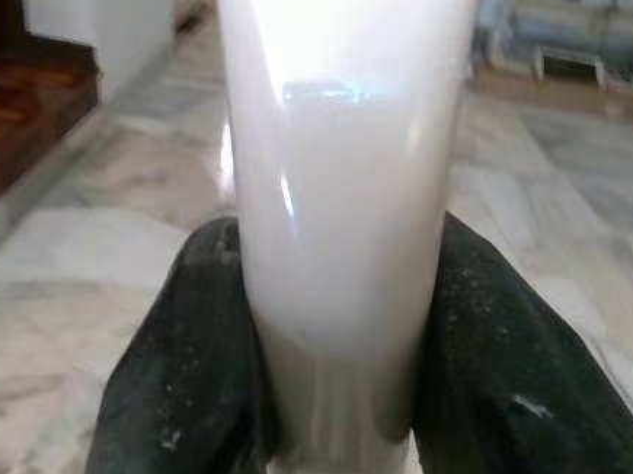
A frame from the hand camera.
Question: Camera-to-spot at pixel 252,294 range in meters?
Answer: The distance from the camera to the spot at pixel 252,294 comes out to 0.06 m.

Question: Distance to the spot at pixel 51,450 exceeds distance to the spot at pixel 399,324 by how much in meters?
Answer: The spot at pixel 51,450 is farther from the camera than the spot at pixel 399,324 by 0.80 m.

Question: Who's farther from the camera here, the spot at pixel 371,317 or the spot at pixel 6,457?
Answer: Ranking the spot at pixel 371,317 and the spot at pixel 6,457 by depth, the farther comes out as the spot at pixel 6,457.

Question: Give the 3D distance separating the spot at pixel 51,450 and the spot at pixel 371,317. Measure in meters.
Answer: The Euclidean distance from the spot at pixel 51,450 to the spot at pixel 371,317 measures 0.95 m.

